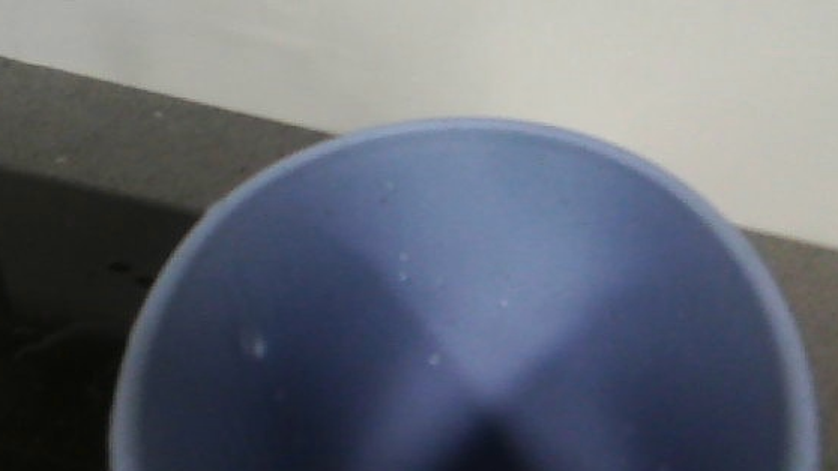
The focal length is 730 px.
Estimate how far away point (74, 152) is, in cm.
37.9
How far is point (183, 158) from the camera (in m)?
0.39
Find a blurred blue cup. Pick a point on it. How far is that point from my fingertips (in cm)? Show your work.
Where the fingertips would meet: pixel (469, 446), depth ≈ 11.7 cm
Blurred blue cup: pixel (469, 381), depth ≈ 13.9 cm
Forward = object depth - fingertip depth = 13.9 - 11.7 = 2.2 cm
Right of the fingertips ≈ 0.0 cm
Down from the fingertips ≈ -0.6 cm
Total distance = sqrt(forward^2 + right^2 + down^2) = sqrt(2.2^2 + 0.0^2 + (-0.6)^2) = 2.3 cm
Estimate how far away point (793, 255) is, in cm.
43.0
